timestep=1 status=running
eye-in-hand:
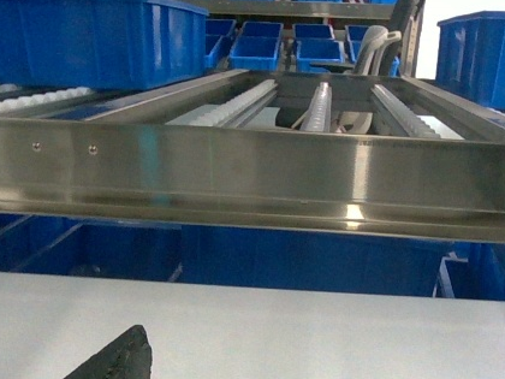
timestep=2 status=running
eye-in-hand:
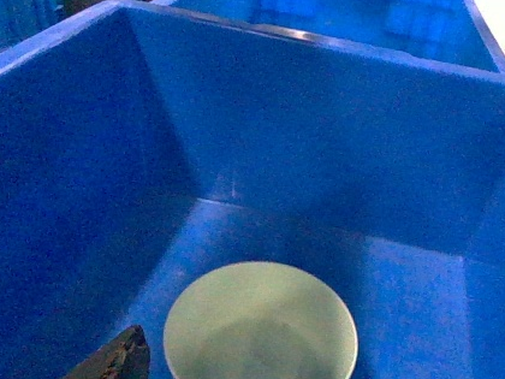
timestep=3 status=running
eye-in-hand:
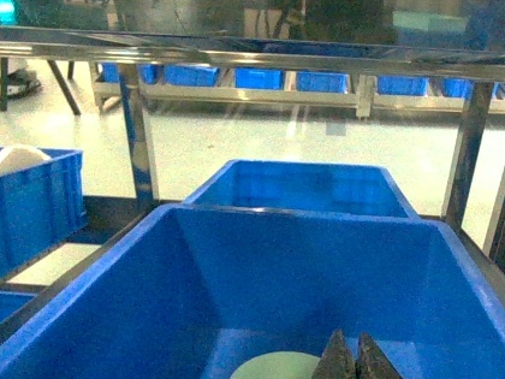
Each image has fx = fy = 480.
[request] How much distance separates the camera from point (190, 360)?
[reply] About 0.581 metres.
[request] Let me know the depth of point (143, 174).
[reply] About 1.039 metres.
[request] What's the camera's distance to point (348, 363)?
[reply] About 0.082 metres.
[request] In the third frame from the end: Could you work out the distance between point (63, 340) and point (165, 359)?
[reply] About 0.109 metres.
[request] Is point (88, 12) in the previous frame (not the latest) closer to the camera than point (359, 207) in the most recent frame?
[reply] Yes.
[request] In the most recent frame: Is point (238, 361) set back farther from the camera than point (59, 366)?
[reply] Yes.
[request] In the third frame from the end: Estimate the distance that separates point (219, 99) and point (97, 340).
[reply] About 0.755 metres.
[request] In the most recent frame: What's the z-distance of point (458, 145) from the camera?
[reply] About 0.933 metres.
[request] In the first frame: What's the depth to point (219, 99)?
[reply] About 1.140 metres.
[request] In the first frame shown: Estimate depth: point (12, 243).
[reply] About 1.312 metres.
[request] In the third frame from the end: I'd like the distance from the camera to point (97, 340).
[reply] About 0.477 metres.
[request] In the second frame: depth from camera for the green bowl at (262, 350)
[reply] About 0.339 metres.
